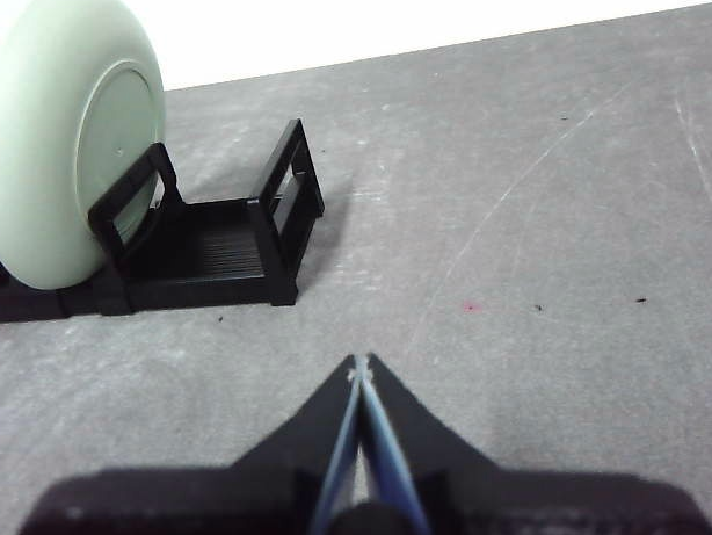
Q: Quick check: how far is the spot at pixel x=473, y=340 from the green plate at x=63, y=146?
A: 24.4 centimetres
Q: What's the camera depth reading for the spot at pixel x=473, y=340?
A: 28.3 centimetres
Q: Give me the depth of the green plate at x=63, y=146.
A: 28.3 centimetres
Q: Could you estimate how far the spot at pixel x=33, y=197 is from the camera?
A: 27.9 centimetres
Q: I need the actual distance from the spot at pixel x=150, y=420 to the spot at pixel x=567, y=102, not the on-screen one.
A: 44.4 centimetres
